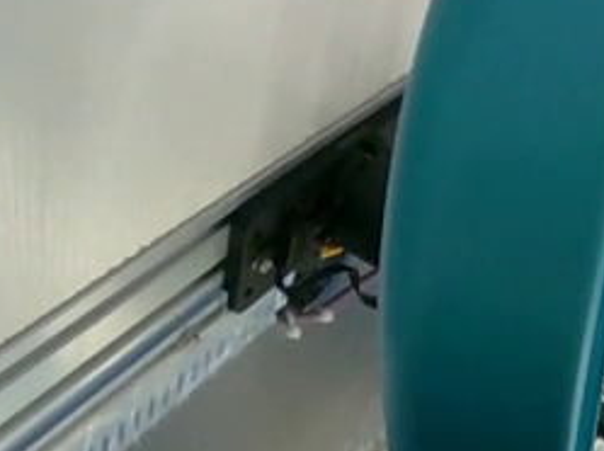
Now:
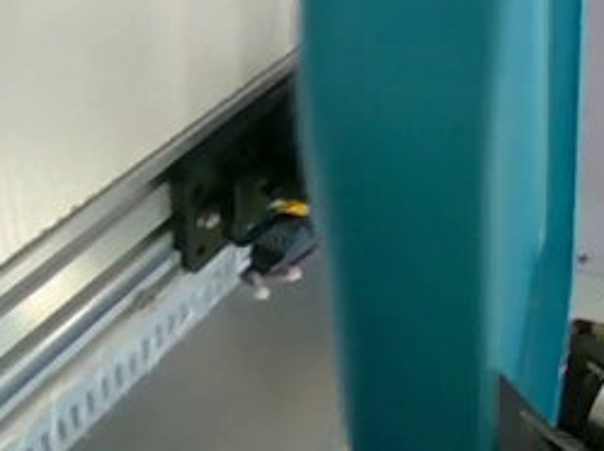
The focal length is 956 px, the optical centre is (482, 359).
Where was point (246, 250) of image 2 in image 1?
[285, 292]
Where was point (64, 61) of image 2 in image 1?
[157, 111]
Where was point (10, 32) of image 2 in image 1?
[115, 83]
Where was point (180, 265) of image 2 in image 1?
[226, 305]
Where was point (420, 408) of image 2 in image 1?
moved
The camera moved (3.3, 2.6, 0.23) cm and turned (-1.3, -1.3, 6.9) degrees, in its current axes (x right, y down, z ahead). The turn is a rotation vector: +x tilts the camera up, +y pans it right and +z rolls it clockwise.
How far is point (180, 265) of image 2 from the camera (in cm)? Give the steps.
In image 1: (226, 305)
Lens distortion: small
Corrected for the turn = (226, 305) rotated by (1.3, 1.3, -6.9) degrees = (243, 313)
Disparity in x = 243 − 180 = 63 px
Pixels from centre = 243 − 482 = -239 px
Depth = (focal length × move right − pixels from centre × move ahead) ÷ disparity = (956 × 3.3 − (-239) × 0.23) ÷ 63 = (3154.8 − (-54.97)) ÷ 63 = 3209.77 ÷ 63 = 50.9 cm
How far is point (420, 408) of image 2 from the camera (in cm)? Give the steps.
In image 1: it moved, so can't triangulate
Estimated depth ≈ 7.9 cm
